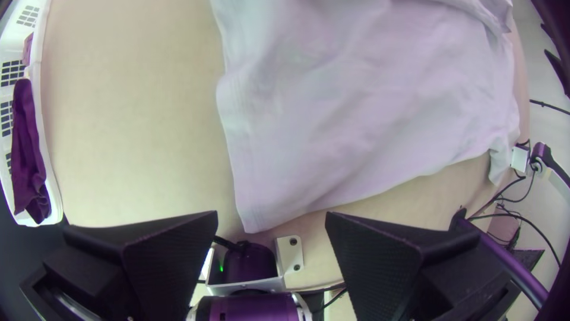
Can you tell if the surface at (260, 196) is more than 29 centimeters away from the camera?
No
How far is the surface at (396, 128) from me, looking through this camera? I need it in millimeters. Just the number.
176
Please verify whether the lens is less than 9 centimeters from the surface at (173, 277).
Yes
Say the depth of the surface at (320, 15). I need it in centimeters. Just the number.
14.2
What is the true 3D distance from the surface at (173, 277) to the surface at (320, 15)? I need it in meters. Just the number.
0.208
